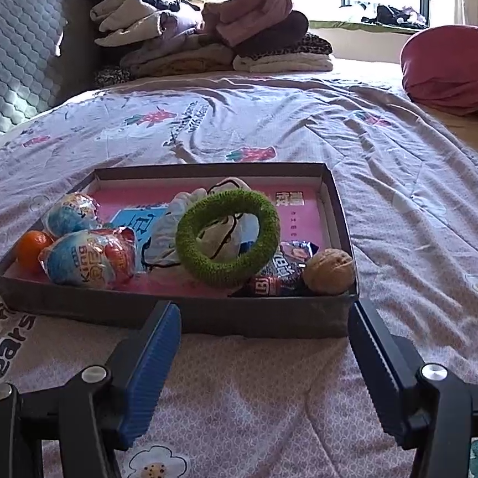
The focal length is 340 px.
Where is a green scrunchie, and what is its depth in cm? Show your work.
Location: (219, 274)
Edge pixels: (188, 272), (266, 198)
Apparent span = sqrt((266 - 188)^2 + (272 - 198)^2) = 108 px
Actual span: about 7.4 cm
Distance = focal length * actual span / apparent span = 340 * 7.4 / 108 = 23.3 cm
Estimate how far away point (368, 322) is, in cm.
10.1
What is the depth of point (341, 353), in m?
0.205
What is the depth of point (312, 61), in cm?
119.7
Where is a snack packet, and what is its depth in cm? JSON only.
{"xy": [99, 256], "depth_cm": 22.2}
